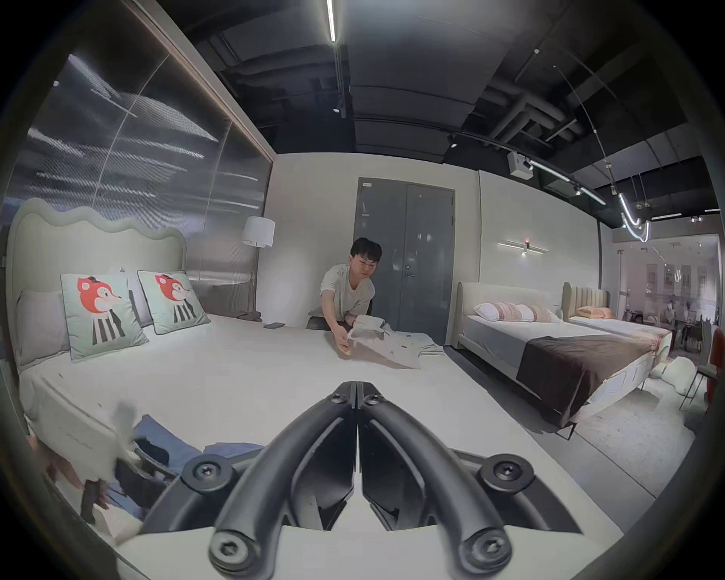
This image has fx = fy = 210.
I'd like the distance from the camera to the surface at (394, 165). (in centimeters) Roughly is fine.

The surface at (394, 165) sits about 279 centimeters away.

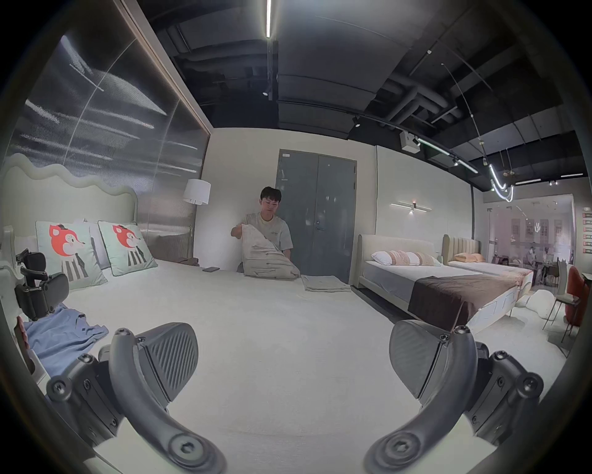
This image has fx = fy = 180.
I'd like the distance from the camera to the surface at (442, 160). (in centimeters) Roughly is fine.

The surface at (442, 160) sits about 292 centimeters away.

